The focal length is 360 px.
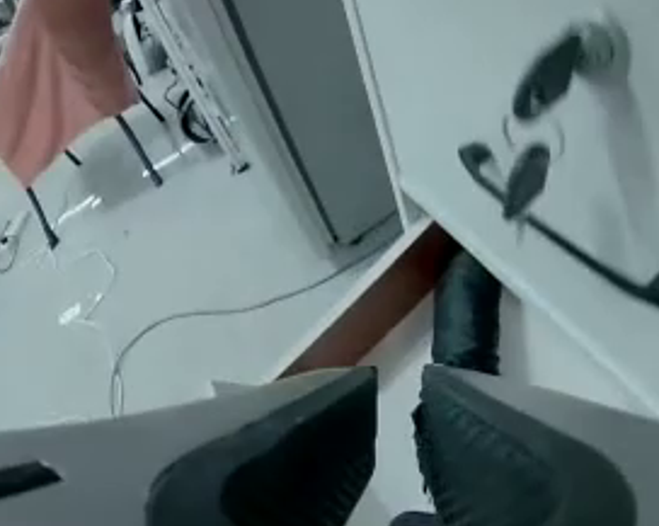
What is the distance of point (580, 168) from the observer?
114mm

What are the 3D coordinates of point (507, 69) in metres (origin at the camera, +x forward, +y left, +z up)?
(0.116, -0.067, 0.073)

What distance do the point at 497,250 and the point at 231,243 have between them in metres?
0.915

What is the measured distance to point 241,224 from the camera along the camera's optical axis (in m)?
1.074

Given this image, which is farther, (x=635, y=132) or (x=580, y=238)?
(x=580, y=238)

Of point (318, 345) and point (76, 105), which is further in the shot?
point (76, 105)

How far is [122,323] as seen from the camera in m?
1.003

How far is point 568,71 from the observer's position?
0.072 metres

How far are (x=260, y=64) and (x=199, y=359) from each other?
0.661 metres

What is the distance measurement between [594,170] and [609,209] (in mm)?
17

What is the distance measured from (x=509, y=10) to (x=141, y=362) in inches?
40.51

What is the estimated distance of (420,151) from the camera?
0.757 ft

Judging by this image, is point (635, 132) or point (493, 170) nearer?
point (635, 132)

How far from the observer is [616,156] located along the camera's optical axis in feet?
0.311

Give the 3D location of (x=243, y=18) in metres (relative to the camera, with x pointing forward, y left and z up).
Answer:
(0.439, 0.131, 0.330)

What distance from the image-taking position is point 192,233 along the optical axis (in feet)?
3.676

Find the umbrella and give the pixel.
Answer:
(468,313)

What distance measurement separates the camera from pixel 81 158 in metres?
1.789
